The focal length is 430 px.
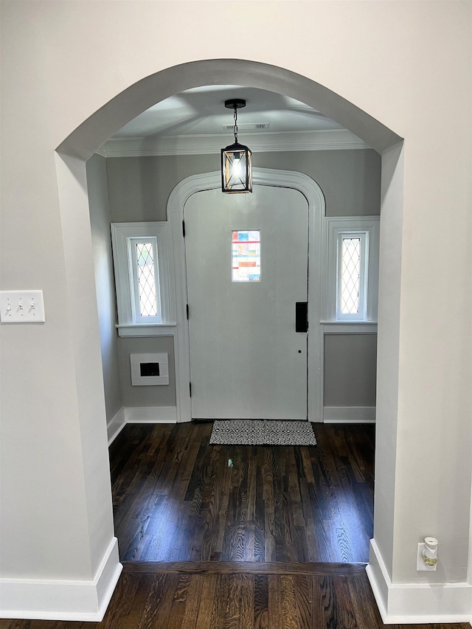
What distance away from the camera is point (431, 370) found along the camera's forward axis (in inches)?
66.3

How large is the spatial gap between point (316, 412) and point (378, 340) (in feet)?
6.63

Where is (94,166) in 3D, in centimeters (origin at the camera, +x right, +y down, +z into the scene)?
(-111, -115, 339)

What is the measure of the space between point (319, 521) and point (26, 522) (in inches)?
61.0

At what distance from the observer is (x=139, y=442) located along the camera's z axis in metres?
3.61

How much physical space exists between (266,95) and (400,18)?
114cm

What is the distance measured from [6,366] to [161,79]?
1267mm

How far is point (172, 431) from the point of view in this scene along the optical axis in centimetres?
379

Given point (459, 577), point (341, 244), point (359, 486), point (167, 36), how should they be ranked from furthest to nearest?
point (341, 244) → point (359, 486) → point (459, 577) → point (167, 36)

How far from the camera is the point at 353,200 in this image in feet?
11.7

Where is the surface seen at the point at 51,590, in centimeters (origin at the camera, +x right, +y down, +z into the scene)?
(-79, 118, 187)

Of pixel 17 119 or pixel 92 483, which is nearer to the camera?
pixel 17 119

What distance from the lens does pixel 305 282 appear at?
145 inches

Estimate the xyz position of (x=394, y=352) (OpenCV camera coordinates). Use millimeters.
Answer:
(631, 149, 1727)

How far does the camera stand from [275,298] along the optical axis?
371cm

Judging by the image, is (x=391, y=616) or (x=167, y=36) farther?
(x=391, y=616)

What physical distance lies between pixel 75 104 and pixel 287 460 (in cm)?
265

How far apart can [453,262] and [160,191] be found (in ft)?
8.61

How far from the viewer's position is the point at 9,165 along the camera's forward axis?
1630 mm

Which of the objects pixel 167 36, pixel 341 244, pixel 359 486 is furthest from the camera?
pixel 341 244

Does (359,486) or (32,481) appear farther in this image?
(359,486)

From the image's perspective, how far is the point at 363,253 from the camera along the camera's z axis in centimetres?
365

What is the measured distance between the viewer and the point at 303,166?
11.6ft
